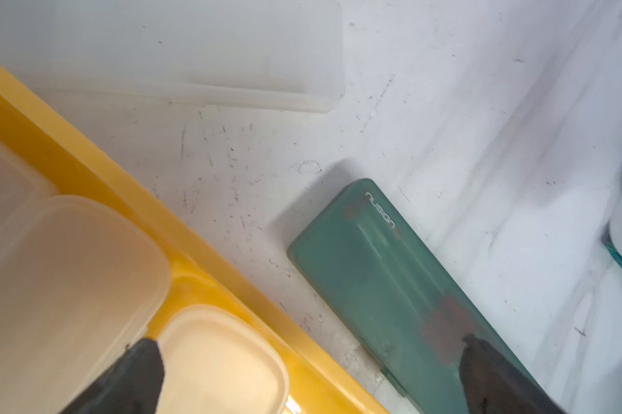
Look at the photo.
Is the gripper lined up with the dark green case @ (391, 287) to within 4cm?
No
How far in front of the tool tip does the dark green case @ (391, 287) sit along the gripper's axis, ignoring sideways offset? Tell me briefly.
The dark green case @ (391, 287) is 9.5cm ahead.
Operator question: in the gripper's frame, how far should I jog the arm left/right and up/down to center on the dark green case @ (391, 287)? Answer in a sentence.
It's 4.5cm to the right and 7.1cm down in the gripper's frame.
